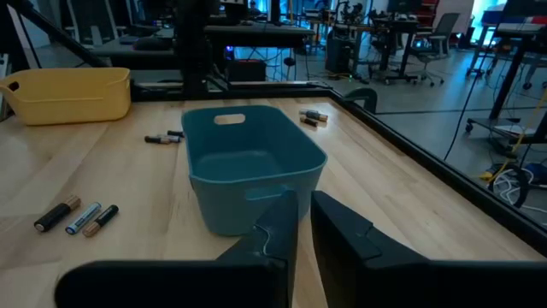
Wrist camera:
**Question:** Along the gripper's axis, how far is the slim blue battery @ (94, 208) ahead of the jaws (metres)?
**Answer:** I'd say 0.177 metres.

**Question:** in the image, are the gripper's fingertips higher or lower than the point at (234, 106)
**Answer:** In the image, the gripper's fingertips appear lower than the point at (234, 106).

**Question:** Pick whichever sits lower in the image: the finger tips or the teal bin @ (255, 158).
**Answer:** In the image, the finger tips appear lower than the teal bin @ (255, 158).

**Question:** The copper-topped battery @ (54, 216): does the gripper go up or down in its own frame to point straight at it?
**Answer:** It's down.

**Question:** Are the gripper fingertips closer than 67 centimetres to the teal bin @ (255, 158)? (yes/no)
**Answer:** Yes

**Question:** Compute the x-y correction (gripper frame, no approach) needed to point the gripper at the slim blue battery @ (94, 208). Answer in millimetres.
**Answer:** Move the gripper 218 millimetres to the left and 111 millimetres down.

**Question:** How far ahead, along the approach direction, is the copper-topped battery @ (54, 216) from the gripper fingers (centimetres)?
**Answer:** Still 15.8 centimetres.

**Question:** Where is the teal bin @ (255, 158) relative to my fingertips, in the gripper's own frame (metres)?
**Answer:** The TCP reaches the teal bin @ (255, 158) after a tool-frame translation of 0.045 metres to the left, 0.103 metres down and 0.312 metres forward.

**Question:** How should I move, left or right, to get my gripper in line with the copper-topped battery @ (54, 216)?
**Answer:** I'm going with left.

